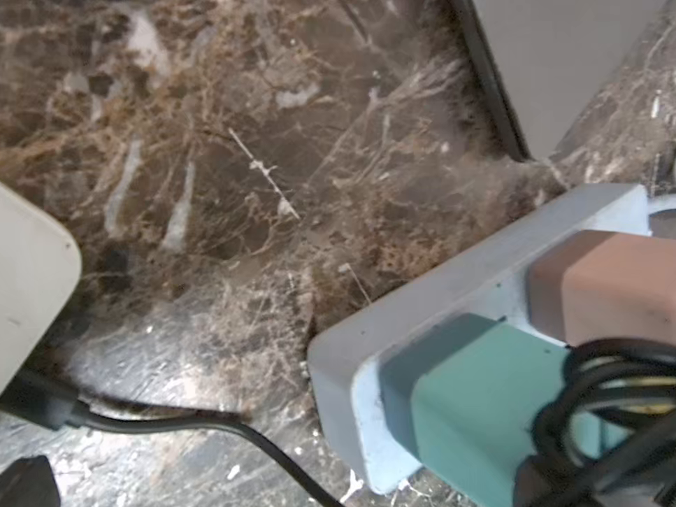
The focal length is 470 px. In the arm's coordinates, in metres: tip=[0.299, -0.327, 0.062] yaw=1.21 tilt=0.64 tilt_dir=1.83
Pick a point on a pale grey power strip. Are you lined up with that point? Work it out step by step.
Pale grey power strip: pixel (477, 284)
Spot straight below the gripper: (191, 385)
Offset right in the picture ≈ 0.092 m
Offset up in the picture ≈ 0.021 m
Picture right, in the arm's axes = (cos(yaw), sin(yaw)) = (cos(1.21), sin(1.21)) = (0.353, 0.936)
Picture up, in the arm's axes = (-sin(yaw), cos(yaw)) = (-0.936, 0.353)
Move = offset right * picture right + offset up * picture up = 0.092 * (0.353, 0.936) + 0.021 * (-0.936, 0.353) = (0.013, 0.094) m
New position = tip + move = (0.299, -0.327) + (0.013, 0.094) = (0.312, -0.233) m
Distance to move = sqrt(0.013^2 + 0.094^2) = 0.095 m
Lined up (within 0.02 m)? 0.095 >= 0.02, so no
